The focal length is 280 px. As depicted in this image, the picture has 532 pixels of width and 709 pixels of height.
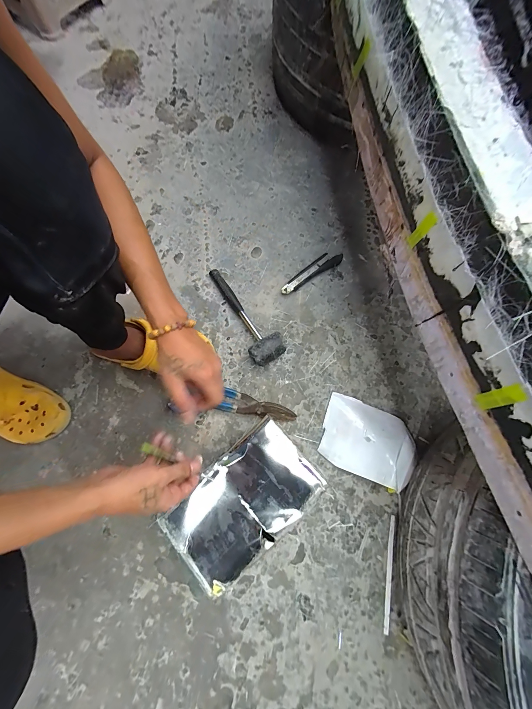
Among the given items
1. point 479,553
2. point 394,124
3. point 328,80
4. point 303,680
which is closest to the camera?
point 479,553

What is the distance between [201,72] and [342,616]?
4.555 ft

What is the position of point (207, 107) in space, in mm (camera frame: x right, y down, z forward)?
(-167, -709, 792)

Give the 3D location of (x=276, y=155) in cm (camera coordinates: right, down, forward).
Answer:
(2.8, -53.9, 75.0)

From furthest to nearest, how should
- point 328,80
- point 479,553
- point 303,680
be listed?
point 328,80, point 303,680, point 479,553

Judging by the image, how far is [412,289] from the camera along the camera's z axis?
1.358ft

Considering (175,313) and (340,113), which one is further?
(340,113)

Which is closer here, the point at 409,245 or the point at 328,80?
the point at 409,245

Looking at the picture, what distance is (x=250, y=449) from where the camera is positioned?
0.456 m

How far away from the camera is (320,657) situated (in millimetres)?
474

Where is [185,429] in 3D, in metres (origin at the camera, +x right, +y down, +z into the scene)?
(-0.165, 0.154, 0.565)

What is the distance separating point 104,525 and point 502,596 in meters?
0.598

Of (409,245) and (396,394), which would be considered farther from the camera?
(396,394)

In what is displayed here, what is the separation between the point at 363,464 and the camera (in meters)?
0.527

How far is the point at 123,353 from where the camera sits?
20.70 inches

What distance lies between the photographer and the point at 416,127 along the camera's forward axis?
0.394m

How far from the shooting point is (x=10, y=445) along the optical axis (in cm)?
55.8

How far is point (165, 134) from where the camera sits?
759mm

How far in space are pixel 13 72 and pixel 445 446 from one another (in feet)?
2.128

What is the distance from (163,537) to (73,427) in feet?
0.924

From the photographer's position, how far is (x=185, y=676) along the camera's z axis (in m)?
0.461

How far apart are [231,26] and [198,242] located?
79.4cm

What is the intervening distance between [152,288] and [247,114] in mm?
721
